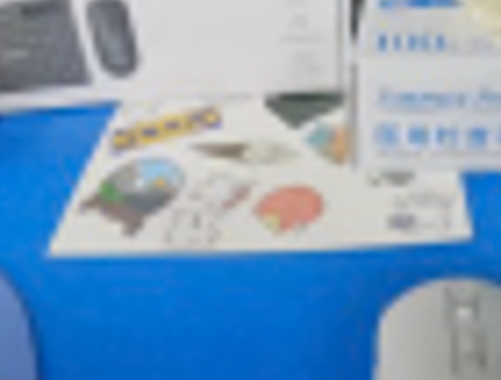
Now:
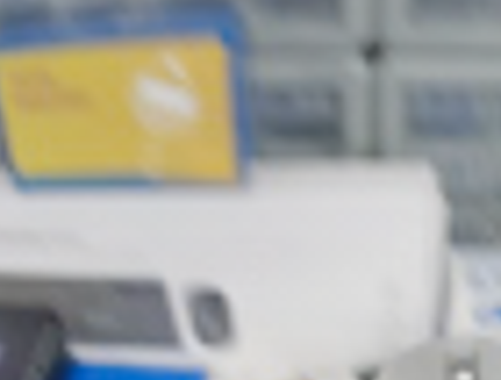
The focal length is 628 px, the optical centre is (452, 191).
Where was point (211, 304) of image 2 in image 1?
[109, 14]
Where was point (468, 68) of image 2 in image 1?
out of view
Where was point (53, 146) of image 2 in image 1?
out of view
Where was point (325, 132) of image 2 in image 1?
out of view
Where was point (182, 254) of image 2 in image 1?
out of view
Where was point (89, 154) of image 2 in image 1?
out of view
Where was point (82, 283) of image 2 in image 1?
out of view
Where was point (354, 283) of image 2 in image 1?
out of view
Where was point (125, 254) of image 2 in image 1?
out of view
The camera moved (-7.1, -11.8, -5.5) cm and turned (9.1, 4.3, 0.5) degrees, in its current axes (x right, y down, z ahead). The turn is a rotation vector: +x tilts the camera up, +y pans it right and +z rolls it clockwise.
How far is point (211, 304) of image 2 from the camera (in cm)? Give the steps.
Same point in image 1: (109, 14)
Lens distortion: too large to triangulate
Estimated depth ≈ 36.7 cm
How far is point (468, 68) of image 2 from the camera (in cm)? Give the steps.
Same point in image 1: out of view, so can't triangulate
Estimated depth ≈ 38.2 cm
